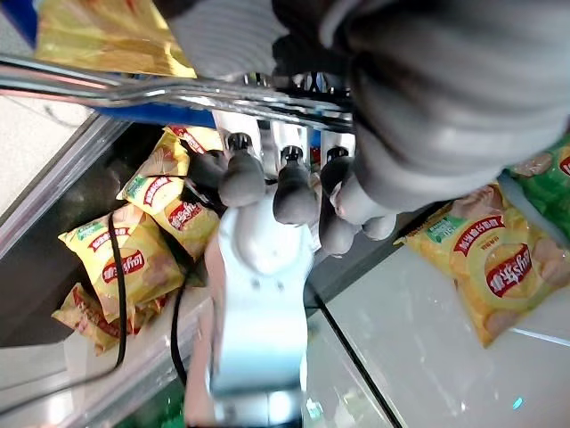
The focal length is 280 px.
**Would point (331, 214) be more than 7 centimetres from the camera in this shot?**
yes

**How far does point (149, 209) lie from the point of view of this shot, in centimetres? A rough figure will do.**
58

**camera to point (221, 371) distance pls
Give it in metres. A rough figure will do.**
0.14

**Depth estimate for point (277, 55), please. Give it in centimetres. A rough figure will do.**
8

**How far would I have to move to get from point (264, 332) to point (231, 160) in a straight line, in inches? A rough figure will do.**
4

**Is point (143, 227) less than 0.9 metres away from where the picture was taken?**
yes

